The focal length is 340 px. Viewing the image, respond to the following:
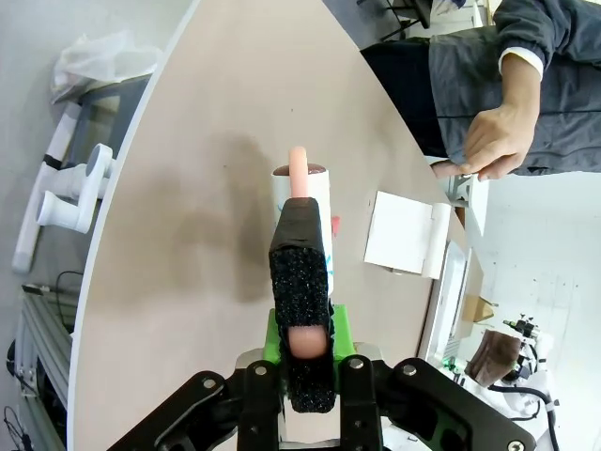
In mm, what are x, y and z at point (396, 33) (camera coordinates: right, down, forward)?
(798, -1865, 2548)

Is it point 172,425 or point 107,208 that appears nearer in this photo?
point 172,425

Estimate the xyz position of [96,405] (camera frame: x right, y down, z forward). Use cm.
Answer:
(-14.1, 10.8, 17.8)

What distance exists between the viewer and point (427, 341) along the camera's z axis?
788mm

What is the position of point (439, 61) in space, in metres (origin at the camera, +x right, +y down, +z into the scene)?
(0.289, -0.395, 0.626)

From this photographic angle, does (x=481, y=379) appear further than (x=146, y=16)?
No

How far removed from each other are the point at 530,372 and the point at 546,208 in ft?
10.686

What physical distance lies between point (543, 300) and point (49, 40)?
4526 mm

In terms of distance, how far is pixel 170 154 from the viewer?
0.208 m

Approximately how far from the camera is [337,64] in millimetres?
348

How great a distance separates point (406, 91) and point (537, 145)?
1.087 feet

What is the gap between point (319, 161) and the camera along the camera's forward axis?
34.6cm

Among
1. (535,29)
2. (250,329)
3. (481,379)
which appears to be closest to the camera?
(250,329)

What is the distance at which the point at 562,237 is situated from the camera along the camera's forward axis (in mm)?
3202

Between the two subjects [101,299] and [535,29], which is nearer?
[101,299]

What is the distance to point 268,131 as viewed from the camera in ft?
0.912

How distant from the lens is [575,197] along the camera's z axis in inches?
110.22

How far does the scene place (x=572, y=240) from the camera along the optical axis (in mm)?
3115

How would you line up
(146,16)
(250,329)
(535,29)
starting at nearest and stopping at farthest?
(250,329) < (535,29) < (146,16)

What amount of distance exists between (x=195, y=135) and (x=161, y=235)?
0.074m

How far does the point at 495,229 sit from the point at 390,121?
3.918m

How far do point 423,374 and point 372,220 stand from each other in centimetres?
37.5

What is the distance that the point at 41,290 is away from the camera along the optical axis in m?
0.716
